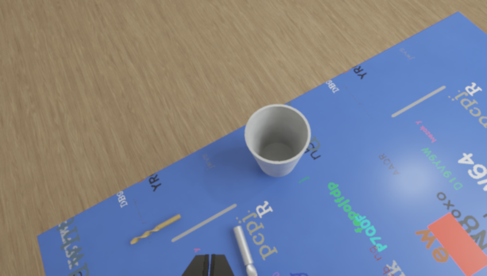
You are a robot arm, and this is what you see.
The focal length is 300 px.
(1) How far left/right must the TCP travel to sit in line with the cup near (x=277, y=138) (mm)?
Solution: Maybe 85 mm right.
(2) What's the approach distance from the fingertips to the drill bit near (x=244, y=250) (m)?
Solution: 0.215 m from the fingertips.
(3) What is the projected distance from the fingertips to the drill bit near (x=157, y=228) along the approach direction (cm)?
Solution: Estimated 25.6 cm.
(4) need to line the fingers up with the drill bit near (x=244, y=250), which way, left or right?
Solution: Right!
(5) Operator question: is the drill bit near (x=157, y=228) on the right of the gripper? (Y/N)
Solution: N
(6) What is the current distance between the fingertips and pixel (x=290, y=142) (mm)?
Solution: Roughly 310 mm.
